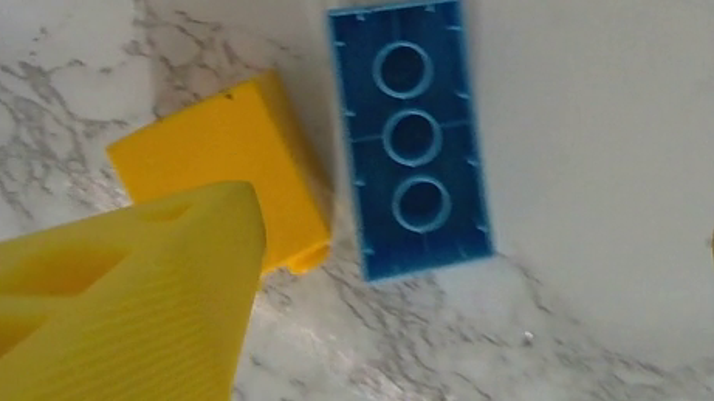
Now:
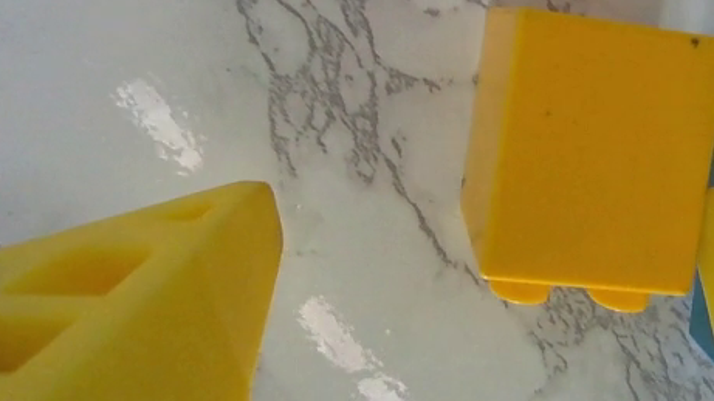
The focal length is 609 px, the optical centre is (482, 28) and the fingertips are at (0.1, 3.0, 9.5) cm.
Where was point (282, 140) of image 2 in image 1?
[13, 194]
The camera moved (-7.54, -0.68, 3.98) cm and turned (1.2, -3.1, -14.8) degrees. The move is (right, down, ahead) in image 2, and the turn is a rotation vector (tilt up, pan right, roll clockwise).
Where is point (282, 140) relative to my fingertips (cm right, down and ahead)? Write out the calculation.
Match in image 1: (13, 194)
Lens distortion: small
Corrected for the turn = (13, 194) rotated by (-1.2, 3.1, 14.8) degrees = (35, 84)
Parallax in x = 35 - 282 = -247 px
Pixels from centre = 35 - 482 = -447 px
Depth = (focal length * move right - pixels from centre * move ahead) / parallax = (609 * (-7.54) - (-447) * 3.98) / (-247) = (-4591.86 - (-1779.06)) / (-247) = -2812.8 / (-247) = 11.4 cm
Right of the camera = (x - centre x) * depth / focal length = (282 - 482) * 11.4 / 609 = -3.7 cm
Down from the camera = (y - centre y) * depth / focal length = (140 - 28) * 11.4 / 609 = 2.1 cm
From the fingertips = (right, down, depth) - fingertips = (-3.7, 2.1, 11.4) - (0.1, 3.0, 9.5) = (-3.8, -0.9, 1.9) cm
Would the fingertips close on that exact spot? no
